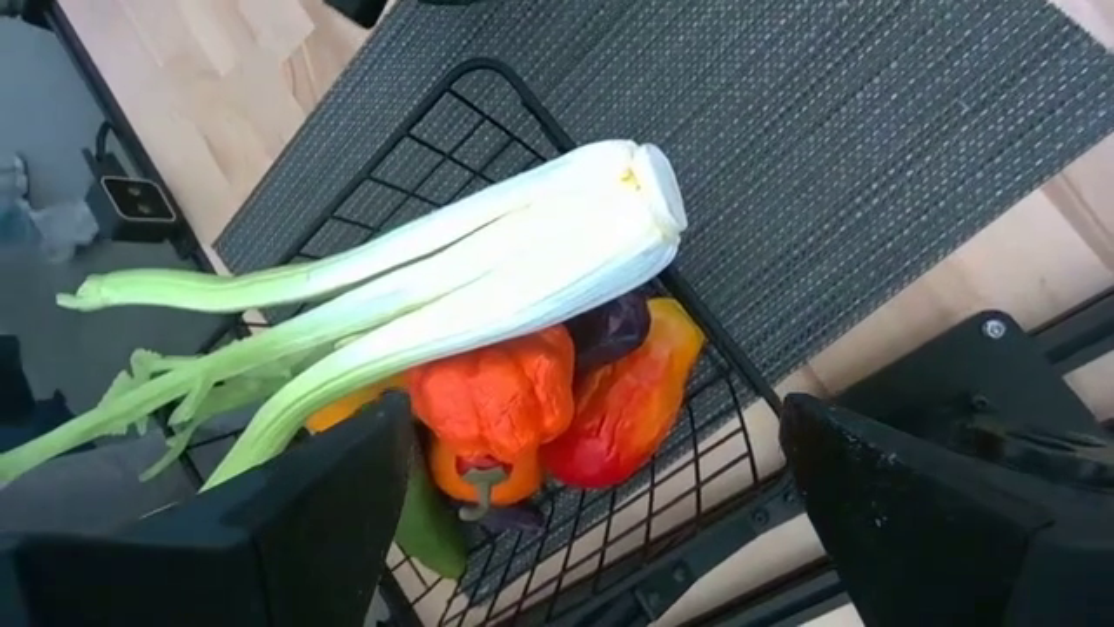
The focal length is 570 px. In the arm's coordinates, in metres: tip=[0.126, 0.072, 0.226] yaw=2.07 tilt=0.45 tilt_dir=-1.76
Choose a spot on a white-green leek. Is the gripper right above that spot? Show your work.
White-green leek: pixel (470, 244)
Spot straight below the gripper: (714, 318)
Error right in the image ≈ -0.075 m
Error up in the image ≈ 0.038 m
Image right, in the arm's axes = (cos(yaw), sin(yaw)) = (cos(2.07), sin(2.07)) = (-0.479, 0.878)
Image up, in the arm's axes = (-sin(yaw), cos(yaw)) = (-0.878, -0.479)
Move = error right · image right + error up · image up = -0.075 · (-0.479, 0.878) + 0.038 · (-0.878, -0.479) = (0.003, -0.084) m
Target = tip + move = (0.126, 0.072) + (0.003, -0.084) = (0.129, -0.012) m
Length of the move = √(0.003² + (-0.084)²) = 0.084 m
Lined up (within 0.02 m)? 0.084 ≥ 0.02, so no
